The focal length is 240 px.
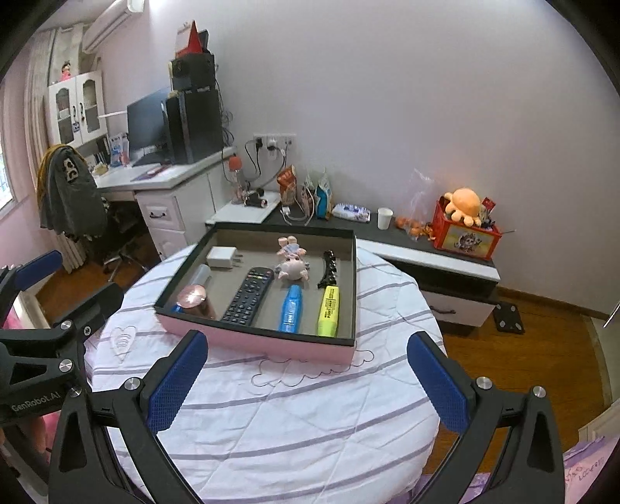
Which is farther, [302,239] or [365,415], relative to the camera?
[302,239]

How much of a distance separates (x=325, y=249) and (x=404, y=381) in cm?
27.3

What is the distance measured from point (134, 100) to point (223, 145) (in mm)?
1026

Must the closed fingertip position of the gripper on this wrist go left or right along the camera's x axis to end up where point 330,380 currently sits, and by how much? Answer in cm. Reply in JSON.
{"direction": "right", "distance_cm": 3.0}

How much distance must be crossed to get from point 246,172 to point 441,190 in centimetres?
108.7

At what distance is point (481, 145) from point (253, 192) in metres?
1.228

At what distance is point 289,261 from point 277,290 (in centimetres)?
5.2

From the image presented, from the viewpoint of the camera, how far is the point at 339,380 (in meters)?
0.270

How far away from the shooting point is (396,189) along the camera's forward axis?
3.635 feet

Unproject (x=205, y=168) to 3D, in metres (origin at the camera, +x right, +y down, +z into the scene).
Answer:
(-0.500, -0.487, 1.050)

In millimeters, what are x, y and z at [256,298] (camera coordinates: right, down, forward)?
(-74, 50, 353)

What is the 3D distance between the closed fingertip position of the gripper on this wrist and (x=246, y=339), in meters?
0.175

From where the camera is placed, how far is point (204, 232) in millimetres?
1146

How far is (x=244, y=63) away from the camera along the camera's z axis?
2.925ft

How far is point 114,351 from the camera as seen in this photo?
0.276m

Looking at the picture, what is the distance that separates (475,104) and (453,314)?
3.404 feet

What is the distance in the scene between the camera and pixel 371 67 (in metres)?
0.772

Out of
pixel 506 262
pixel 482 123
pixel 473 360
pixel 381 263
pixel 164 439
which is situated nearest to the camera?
pixel 164 439

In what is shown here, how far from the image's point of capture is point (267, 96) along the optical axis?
3.265ft

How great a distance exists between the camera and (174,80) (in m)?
0.753

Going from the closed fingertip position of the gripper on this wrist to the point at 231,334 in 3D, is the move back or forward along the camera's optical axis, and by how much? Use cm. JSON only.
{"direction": "forward", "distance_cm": 14.8}

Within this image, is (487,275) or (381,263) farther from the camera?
(487,275)

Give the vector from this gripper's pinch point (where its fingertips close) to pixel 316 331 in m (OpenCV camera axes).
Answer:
(0.014, 0.055, 0.197)

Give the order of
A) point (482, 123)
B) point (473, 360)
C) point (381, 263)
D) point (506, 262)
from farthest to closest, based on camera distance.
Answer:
point (506, 262) → point (473, 360) → point (482, 123) → point (381, 263)

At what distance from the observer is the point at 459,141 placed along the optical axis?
0.843 m

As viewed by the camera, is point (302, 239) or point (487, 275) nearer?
point (302, 239)

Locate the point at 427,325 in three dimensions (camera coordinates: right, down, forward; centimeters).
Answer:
(18.8, 9.3, 32.6)
